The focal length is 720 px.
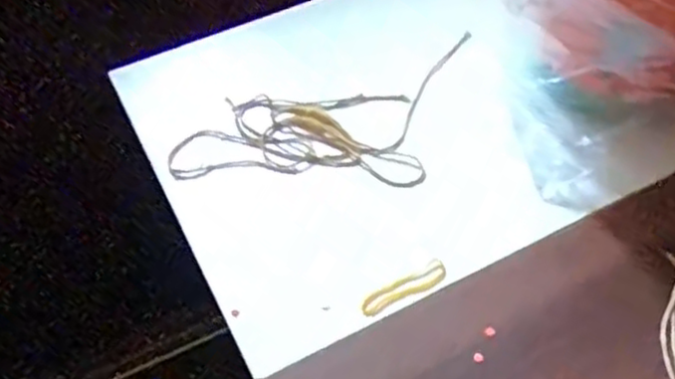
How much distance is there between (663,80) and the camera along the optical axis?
1.239ft

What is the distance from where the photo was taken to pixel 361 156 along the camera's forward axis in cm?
47.4

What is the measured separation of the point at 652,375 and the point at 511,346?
0.07 metres

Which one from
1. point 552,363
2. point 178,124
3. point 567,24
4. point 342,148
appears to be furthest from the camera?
point 178,124

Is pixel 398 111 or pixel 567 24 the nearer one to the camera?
pixel 567 24

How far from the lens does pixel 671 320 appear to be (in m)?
0.38

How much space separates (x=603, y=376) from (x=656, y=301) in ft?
0.18

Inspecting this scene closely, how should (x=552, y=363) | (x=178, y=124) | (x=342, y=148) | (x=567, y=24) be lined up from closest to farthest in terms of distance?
1. (x=552, y=363)
2. (x=567, y=24)
3. (x=342, y=148)
4. (x=178, y=124)

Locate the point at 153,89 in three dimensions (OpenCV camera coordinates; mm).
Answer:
(-143, -78, 572)

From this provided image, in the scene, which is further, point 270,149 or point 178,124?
point 178,124

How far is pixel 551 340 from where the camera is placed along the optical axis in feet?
1.23

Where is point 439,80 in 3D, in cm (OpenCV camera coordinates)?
(7.3, -7.8, 51.4)

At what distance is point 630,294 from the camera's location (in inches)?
15.22

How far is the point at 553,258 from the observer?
0.41m

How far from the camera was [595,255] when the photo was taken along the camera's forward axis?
0.40m

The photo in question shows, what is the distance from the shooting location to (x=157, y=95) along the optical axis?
0.58 m

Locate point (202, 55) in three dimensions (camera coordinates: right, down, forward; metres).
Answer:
(-0.107, -0.107, 0.582)

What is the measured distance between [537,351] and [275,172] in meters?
0.20

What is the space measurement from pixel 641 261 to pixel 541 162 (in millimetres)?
91

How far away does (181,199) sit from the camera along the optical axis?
47.2cm

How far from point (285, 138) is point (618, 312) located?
0.24 meters

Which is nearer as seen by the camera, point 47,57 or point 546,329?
point 546,329

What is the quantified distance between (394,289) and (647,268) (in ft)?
0.47
